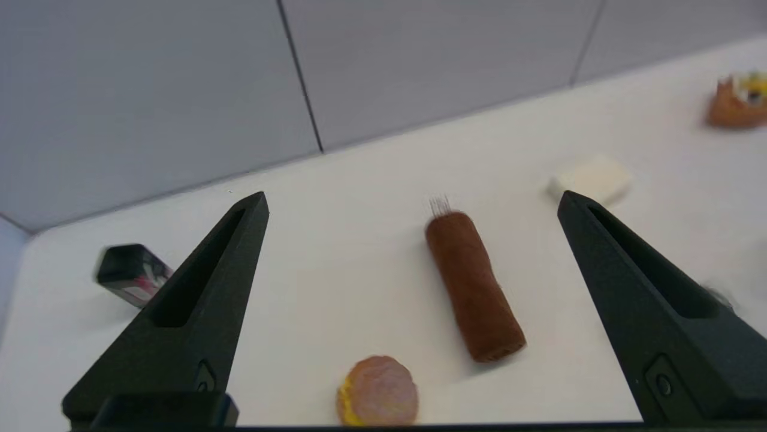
Would the brown towel roll near <491, 330> make it through a 0.08 m-wide passage? True or false?
=> true
What's the real length of the brown towel roll near <491, 330>, longest dimension? Answer in a sentence.
=> Lengthwise, the brown towel roll near <491, 330> comes in at around 0.16 m.
Estimate the camera's range to the brown towel roll near <491, 330>. Answer in a sentence.
=> The camera depth at the brown towel roll near <491, 330> is 0.36 m.
